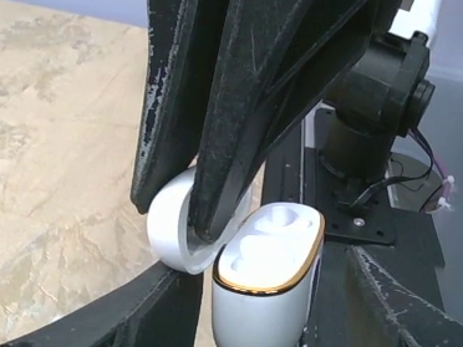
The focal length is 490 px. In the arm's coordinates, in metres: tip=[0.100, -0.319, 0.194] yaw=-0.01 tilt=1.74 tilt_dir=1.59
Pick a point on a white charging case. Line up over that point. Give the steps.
White charging case: at (266, 269)
Spot straight below the gripper: (271, 259)
Offset right in the image ≈ -0.004 m
Offset up in the image ≈ -0.023 m
Image right, in the arm's axes = (cos(yaw), sin(yaw)) = (cos(-0.01), sin(-0.01)) = (1.000, -0.010)
Image up, in the arm's axes = (-sin(yaw), cos(yaw)) = (0.010, 1.000)
Move = offset right * image right + offset up * image up = -0.004 * (1.000, -0.010) + (-0.023) * (0.010, 1.000) = (-0.004, -0.023) m
Goal = tip + move = (0.100, -0.319) + (-0.004, -0.023) = (0.096, -0.342) m
Distance to move = sqrt((-0.004)^2 + (-0.023)^2) = 0.023 m
Lined up before moving (within 0.02 m)? 0.023 >= 0.02, so no
